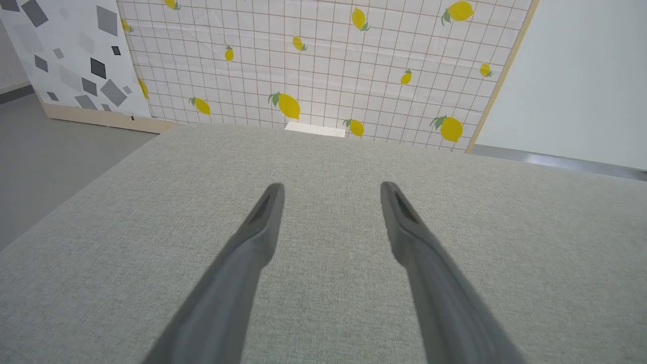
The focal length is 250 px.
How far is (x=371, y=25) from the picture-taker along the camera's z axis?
2.442ft

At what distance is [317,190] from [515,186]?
0.904 feet

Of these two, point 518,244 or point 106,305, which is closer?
point 106,305

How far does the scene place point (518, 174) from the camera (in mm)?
369

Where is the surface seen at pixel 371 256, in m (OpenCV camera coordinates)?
(0.044, 0.076, 0.223)

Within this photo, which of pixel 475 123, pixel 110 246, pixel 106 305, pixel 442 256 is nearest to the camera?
pixel 442 256

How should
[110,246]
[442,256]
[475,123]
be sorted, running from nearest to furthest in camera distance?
[442,256], [110,246], [475,123]

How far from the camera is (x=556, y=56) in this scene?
0.866 meters

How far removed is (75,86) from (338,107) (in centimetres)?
110.1

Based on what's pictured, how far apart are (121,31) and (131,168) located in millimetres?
846

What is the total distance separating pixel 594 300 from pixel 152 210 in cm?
42.0

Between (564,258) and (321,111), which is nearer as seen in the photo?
(564,258)

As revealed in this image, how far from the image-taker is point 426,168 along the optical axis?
1.169ft

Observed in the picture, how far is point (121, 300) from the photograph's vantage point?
0.576 feet

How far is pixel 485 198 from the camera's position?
0.307 metres

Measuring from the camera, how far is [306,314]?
7.13 inches

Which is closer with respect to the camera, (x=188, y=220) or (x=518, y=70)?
(x=188, y=220)

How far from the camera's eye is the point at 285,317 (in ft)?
0.586

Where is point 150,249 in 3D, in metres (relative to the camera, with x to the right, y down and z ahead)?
(-0.151, 0.068, 0.213)

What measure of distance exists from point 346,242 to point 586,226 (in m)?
0.289

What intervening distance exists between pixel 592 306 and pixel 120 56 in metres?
1.314

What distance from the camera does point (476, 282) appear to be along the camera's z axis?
0.208m

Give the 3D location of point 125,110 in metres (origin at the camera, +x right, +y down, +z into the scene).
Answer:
(-0.837, -0.264, 1.029)
